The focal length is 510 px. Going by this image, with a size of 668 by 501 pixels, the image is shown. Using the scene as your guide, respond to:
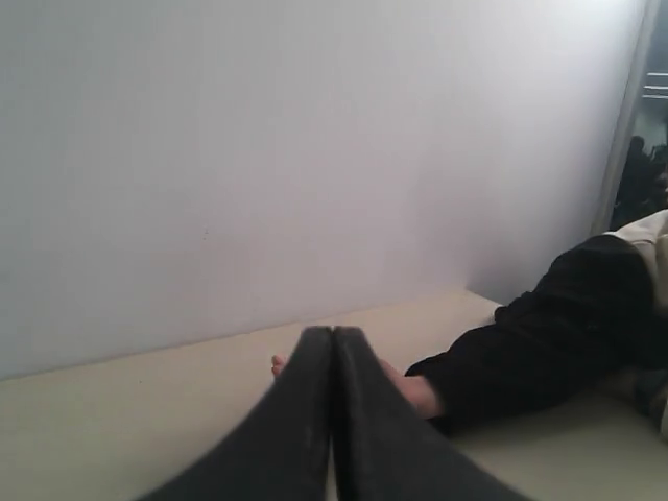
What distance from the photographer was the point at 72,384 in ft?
1.989

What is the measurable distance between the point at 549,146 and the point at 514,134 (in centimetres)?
15.9

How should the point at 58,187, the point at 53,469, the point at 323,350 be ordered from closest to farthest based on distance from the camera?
the point at 323,350 → the point at 53,469 → the point at 58,187

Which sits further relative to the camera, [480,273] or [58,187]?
[480,273]

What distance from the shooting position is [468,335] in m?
0.696

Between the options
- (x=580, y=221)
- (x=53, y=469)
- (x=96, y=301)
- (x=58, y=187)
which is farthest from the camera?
(x=580, y=221)

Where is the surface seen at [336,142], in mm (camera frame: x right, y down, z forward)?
(7, -132, 795)

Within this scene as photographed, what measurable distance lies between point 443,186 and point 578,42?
0.479 m

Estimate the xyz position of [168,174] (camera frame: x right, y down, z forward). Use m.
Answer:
(-0.203, -0.065, 0.641)

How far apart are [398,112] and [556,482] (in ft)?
1.873

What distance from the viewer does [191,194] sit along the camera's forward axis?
0.669 m

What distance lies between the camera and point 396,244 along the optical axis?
0.963 metres

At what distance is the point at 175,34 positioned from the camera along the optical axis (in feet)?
1.957

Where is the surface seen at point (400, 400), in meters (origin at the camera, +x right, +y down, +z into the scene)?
(0.011, 0.028, 0.085)

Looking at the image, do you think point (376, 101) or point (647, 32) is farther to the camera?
point (647, 32)

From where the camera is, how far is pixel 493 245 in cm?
116.8

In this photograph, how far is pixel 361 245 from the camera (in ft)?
2.973

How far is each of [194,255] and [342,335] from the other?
2.040 feet

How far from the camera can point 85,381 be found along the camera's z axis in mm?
617

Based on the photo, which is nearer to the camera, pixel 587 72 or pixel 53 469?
pixel 53 469

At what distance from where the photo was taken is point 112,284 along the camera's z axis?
0.641m

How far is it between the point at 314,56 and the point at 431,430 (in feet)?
2.308

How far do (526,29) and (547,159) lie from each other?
322 mm
